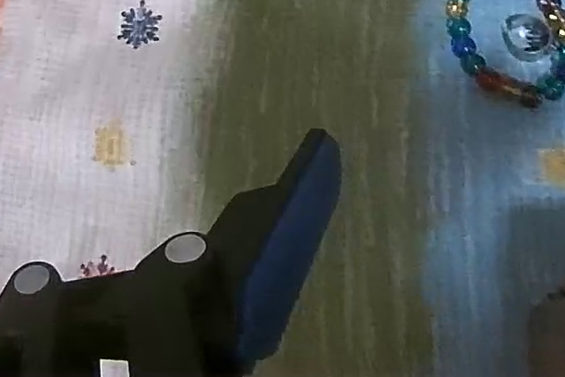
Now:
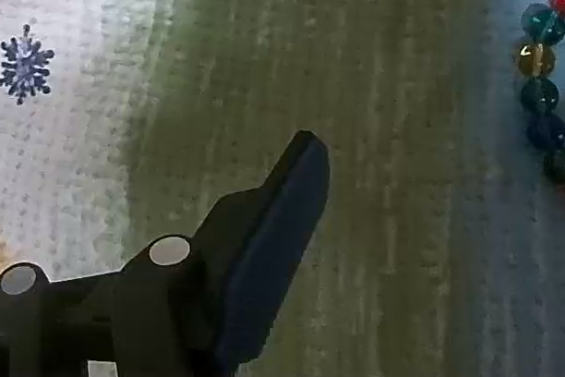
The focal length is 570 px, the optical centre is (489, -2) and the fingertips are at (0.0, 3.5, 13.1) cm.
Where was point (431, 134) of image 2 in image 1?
[397, 51]
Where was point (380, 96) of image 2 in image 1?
[368, 34]
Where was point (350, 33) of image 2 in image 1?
[348, 0]
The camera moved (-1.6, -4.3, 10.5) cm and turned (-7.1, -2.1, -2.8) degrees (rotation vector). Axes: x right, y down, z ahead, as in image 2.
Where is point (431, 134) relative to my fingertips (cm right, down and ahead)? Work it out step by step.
Match in image 1: (397, 51)
Lens distortion: small
With the camera's turn undone = (397, 51) rotated by (7.1, 2.1, 2.8) degrees = (418, -24)
Disparity in y = -24 − 134 = -158 px
Pixels from centre = -24 − (-2) = -22 px
Depth = (focal length × move down − pixels from centre × move ahead) ÷ disparity = (570 × (-4.3) − (-22) × 10.5) ÷ (-158) = (-2451 − (-231)) ÷ (-158) = -2220 ÷ (-158) = 14.1 cm
Right of the camera = (x − centre x) × depth ÷ focal length = (431 − 489) × 14.1 ÷ 570 = -1.4 cm
Down from the camera = (y − centre y) × depth ÷ focal length = (134 − (-2)) × 14.1 ÷ 570 = 3.4 cm
From the fingertips = (right, down, depth) − fingertips = (-1.4, 3.4, 14.1) − (0.0, 3.5, 13.1) = (-1.4, -0.1, 1.0) cm
Between the fingers? maybe
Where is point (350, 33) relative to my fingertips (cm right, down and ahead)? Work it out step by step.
Match in image 1: (348, 0)
Lens distortion: small
With the camera's turn undone = (348, 0) rotated by (7.1, 2.1, 2.8) degrees = (371, -77)
Disparity in y = -77 − 33 = -110 px
Pixels from centre = -77 − (-2) = -75 px
Depth = (focal length × move down − pixels from centre × move ahead) ÷ disparity = (570 × (-4.3) − (-75) × 10.5) ÷ (-110) = (-2451 − (-787.5)) ÷ (-110) = -1663.5 ÷ (-110) = 15.1 cm
Right of the camera = (x − centre x) × depth ÷ focal length = (350 − 489) × 15.1 ÷ 570 = -3.7 cm
Down from the camera = (y − centre y) × depth ÷ focal length = (33 − (-2)) × 15.1 ÷ 570 = 0.9 cm
From the fingertips = (right, down, depth) − fingertips = (-3.7, 0.9, 15.1) − (0.0, 3.5, 13.1) = (-3.7, -2.6, 2.0) cm
Between the fingers? no
